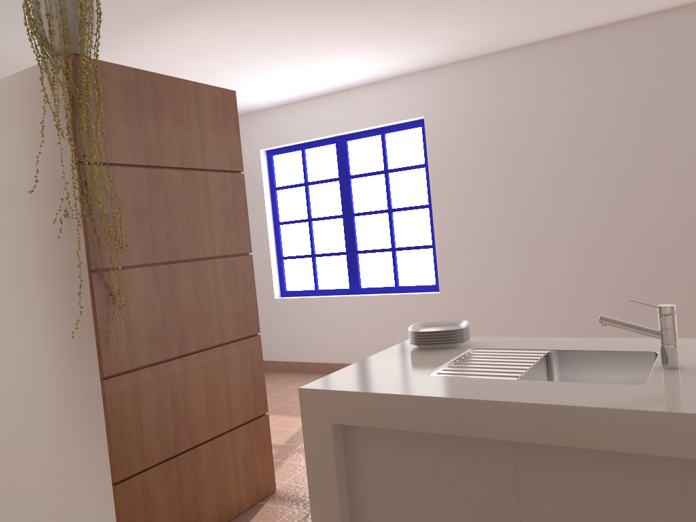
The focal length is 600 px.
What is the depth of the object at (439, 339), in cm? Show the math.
Endpoints: (409, 340), (470, 336)
True span ~ 23.0 cm
Apparent span = sqrt((470 - 409)**2 + (340 - 336)**2) = 61 px
Distance from the camera = focal length * true span / apparent span = 600 * 23.0 / 61 = 226.2 cm
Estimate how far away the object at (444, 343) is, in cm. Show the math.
Endpoints: (410, 343), (469, 339)
True span ~ 22.4 cm
Apparent span = sqrt((469 - 410)**2 + (343 - 339)**2) = 59 px
Distance from the camera = focal length * true span / apparent span = 600 * 22.4 / 59 = 227.8 cm
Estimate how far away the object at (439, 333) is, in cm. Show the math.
Endpoints: (409, 337), (469, 332)
True span ~ 23.0 cm
Apparent span = sqrt((469 - 409)**2 + (337 - 332)**2) = 60 px
Distance from the camera = focal length * true span / apparent span = 600 * 23.0 / 60 = 230.0 cm
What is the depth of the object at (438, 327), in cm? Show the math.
Endpoints: (408, 329), (469, 325)
True span ~ 23.0 cm
Apparent span = sqrt((469 - 408)**2 + (329 - 325)**2) = 61 px
Distance from the camera = focal length * true span / apparent span = 600 * 23.0 / 61 = 226.2 cm
